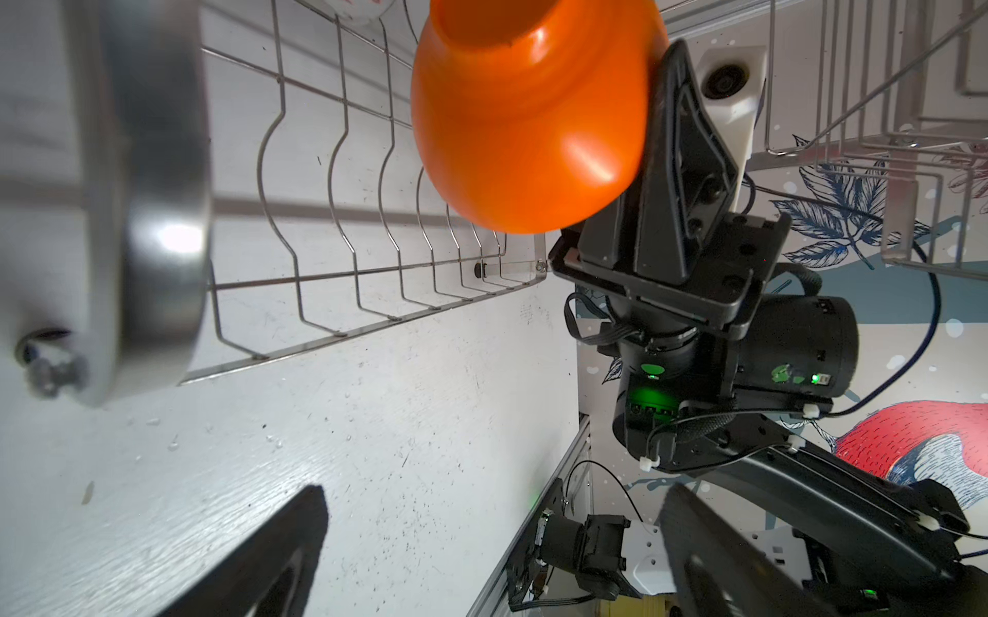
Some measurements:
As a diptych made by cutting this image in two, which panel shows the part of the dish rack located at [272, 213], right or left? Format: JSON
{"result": "left"}
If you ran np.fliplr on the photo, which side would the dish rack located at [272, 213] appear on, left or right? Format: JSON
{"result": "right"}
